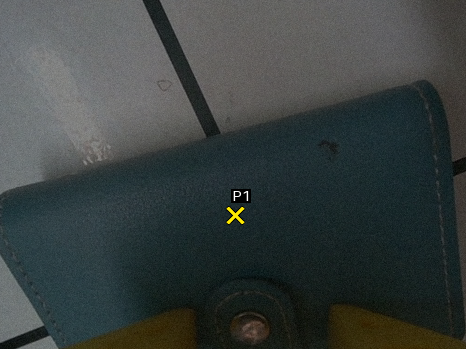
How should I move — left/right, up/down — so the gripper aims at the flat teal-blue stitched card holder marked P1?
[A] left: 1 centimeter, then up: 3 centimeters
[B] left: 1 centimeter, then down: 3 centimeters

A

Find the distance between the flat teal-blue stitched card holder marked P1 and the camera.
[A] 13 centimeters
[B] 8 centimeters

B

